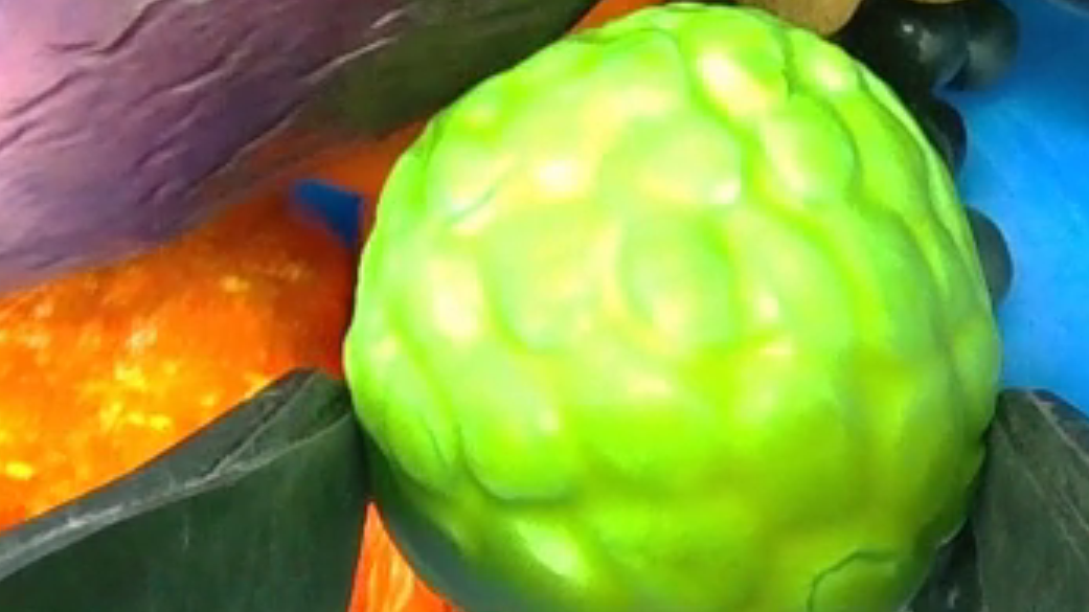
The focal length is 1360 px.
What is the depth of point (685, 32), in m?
0.135
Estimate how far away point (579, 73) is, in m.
0.132
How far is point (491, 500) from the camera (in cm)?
12.3
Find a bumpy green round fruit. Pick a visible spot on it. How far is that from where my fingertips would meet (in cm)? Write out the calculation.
Where the fingertips would meet: pixel (669, 414), depth ≈ 14.9 cm
Bumpy green round fruit: pixel (670, 349), depth ≈ 11.7 cm
Ahead = object depth − fingertip depth = 11.7 − 14.9 = -3.2 cm
Right of the fingertips ≈ 0.1 cm
Down from the fingertips ≈ -0.9 cm
Straight-line distance = √(ahead² + right² + down²) = √((-3.2)² + 0.1² + (-0.9)²) = 3.3 cm
